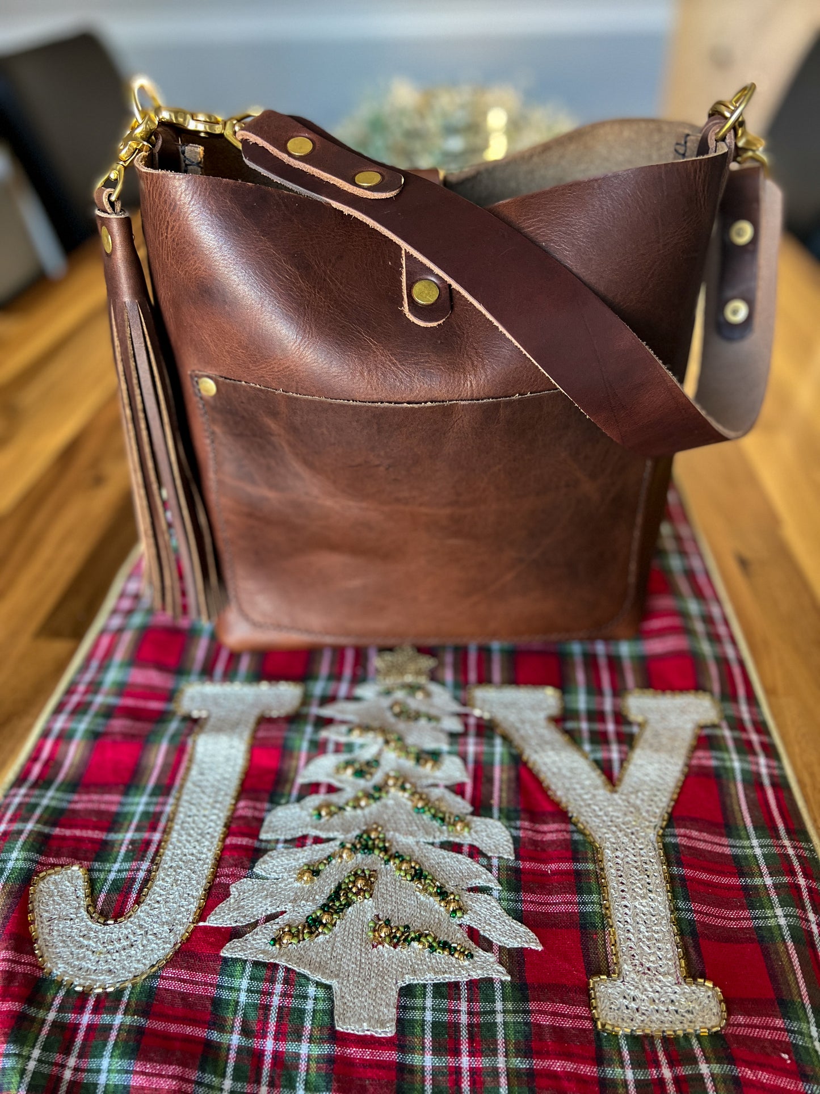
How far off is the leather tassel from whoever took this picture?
Around 57.0 cm.
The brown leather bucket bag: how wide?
Around 32.5 cm.
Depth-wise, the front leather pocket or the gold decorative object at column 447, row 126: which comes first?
The front leather pocket.
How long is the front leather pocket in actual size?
Around 22.9 cm.
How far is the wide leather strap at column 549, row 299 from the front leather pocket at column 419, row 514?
Around 13.2 cm.
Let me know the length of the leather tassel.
Around 21.7 cm.
